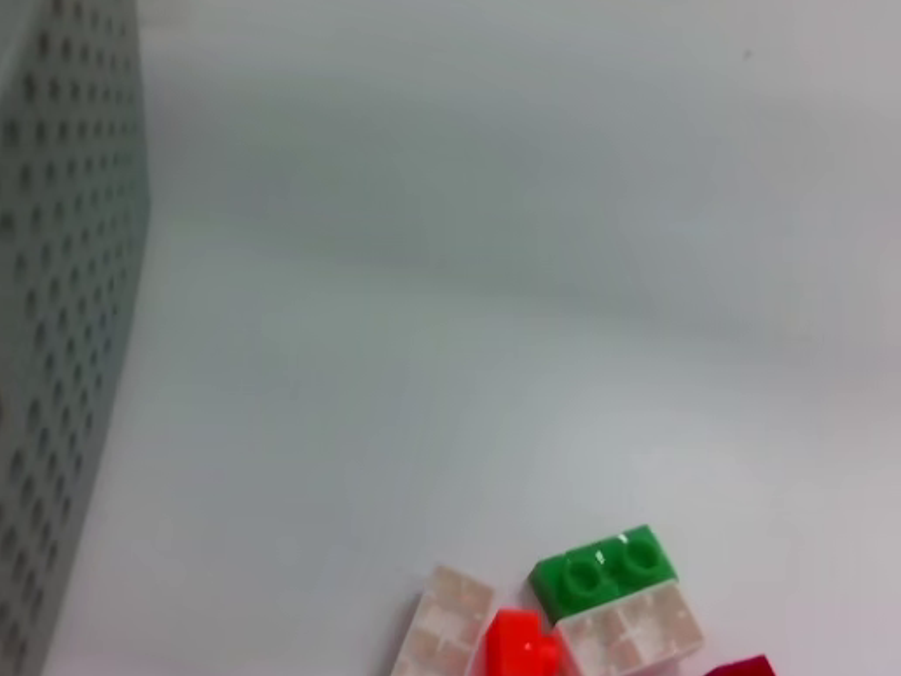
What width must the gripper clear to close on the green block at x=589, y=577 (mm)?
13mm

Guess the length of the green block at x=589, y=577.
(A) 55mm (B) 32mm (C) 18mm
B

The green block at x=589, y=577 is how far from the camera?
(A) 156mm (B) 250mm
B

